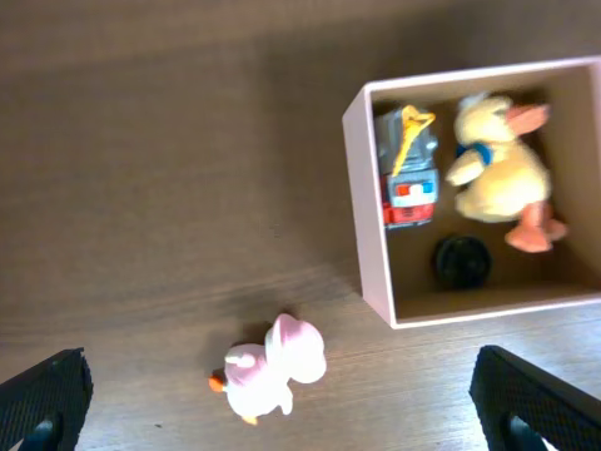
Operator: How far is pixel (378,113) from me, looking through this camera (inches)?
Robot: 15.0 in
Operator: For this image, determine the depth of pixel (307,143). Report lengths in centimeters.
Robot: 40.9 cm
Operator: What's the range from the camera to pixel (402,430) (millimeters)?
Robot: 421 mm
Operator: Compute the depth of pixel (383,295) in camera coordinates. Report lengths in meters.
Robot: 0.329 m
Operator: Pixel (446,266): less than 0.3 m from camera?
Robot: no
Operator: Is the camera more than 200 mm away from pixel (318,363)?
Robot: yes
